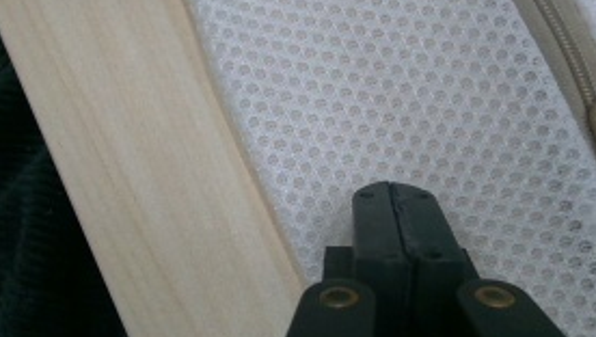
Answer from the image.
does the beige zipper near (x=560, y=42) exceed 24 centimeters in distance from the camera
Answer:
no
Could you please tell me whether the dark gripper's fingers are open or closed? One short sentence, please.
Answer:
The gripper's fingers are closed together.
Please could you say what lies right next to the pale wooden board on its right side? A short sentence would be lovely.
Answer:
A white mesh material lies next to the board on its right side.
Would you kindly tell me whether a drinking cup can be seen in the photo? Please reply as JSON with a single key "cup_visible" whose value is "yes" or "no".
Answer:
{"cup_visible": "no"}
